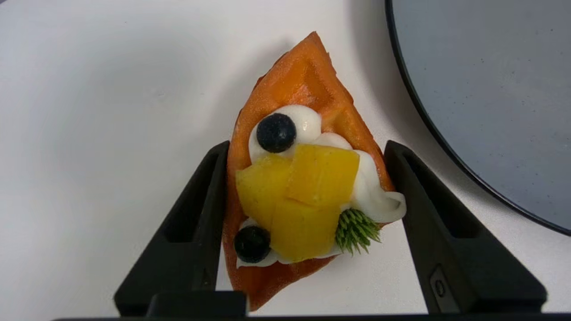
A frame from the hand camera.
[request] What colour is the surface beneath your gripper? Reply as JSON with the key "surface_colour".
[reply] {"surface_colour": "white"}
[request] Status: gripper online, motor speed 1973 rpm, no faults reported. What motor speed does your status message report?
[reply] The reported motor speed is 1973 rpm.
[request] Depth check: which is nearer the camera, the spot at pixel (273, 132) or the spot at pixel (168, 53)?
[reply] the spot at pixel (273, 132)
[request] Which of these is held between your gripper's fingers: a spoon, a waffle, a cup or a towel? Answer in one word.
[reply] Waffle
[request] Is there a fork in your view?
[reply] No, I don't see a fork.
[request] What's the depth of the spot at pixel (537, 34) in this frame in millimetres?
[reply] 132 mm
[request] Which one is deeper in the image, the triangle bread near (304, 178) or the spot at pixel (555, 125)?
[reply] the spot at pixel (555, 125)
